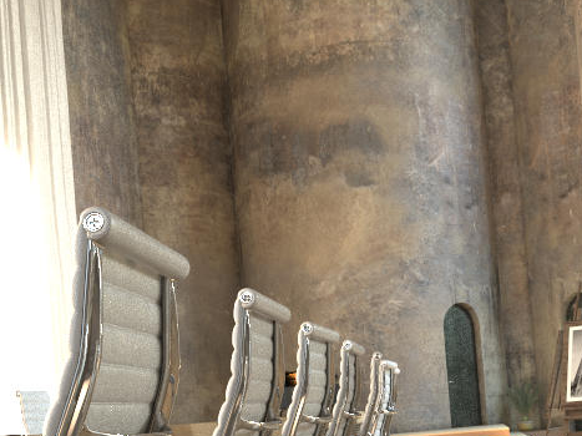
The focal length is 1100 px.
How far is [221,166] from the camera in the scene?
21.9 meters

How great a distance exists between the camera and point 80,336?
4.23 ft

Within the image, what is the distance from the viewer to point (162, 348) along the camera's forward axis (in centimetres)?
169

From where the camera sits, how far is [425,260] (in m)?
19.8

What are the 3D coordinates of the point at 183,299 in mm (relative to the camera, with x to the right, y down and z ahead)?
(-1994, 1532, 20676)

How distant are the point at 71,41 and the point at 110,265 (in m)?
17.1

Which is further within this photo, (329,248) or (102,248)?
(329,248)

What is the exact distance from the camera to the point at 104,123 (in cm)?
1913

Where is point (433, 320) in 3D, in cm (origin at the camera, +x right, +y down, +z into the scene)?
(255, 183, 1958)

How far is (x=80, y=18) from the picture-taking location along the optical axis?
18.6 meters

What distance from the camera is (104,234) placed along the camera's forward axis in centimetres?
132

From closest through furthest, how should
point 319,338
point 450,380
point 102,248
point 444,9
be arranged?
1. point 102,248
2. point 319,338
3. point 450,380
4. point 444,9

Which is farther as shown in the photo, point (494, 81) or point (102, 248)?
point (494, 81)

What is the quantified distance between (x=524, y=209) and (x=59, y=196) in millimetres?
9309

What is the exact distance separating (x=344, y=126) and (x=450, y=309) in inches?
150

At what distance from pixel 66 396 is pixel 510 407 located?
20232 mm

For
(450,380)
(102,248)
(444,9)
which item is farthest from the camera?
(444,9)

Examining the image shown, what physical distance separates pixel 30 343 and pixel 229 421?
41.3 ft

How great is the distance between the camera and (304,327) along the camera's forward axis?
10.1 feet

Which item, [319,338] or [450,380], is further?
[450,380]

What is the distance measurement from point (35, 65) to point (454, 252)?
8.15 metres

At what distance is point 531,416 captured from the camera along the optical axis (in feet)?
67.6

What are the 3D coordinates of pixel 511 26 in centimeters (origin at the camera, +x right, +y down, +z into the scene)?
(427, -365, 2169)
